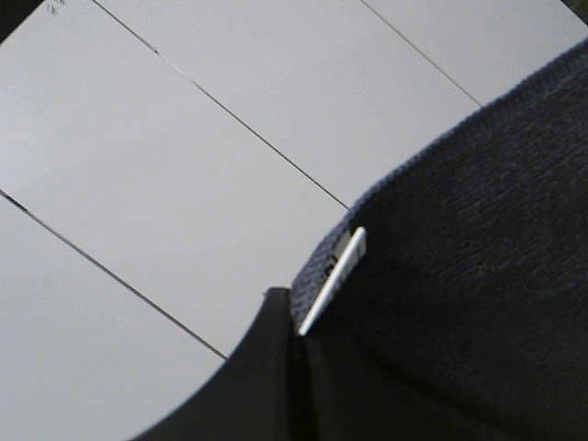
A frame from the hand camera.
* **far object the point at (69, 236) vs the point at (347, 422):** the point at (69, 236)
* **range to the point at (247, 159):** 0.992 m
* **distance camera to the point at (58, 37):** 0.969 m
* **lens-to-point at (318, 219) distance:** 1.000 m
